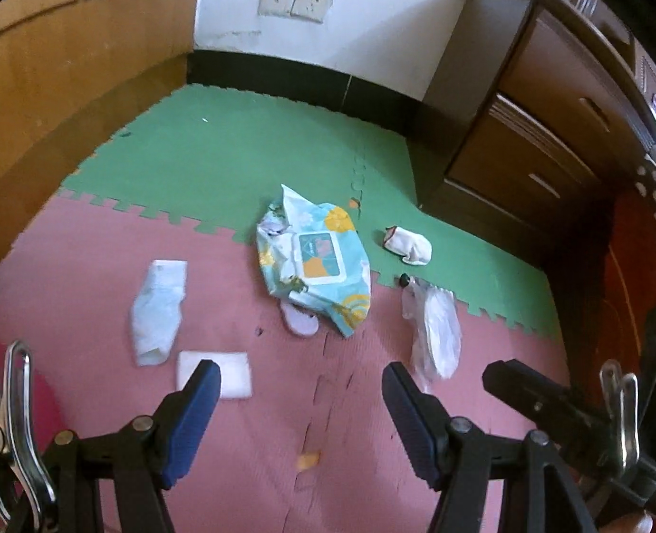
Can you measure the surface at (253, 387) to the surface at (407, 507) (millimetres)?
236 mm

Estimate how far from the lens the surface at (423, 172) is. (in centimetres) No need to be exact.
58 cm

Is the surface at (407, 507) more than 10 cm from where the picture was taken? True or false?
True

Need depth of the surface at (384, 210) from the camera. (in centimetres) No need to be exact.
52 cm

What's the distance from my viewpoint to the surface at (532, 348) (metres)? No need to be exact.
0.45 m

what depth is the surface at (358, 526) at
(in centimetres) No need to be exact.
22 cm

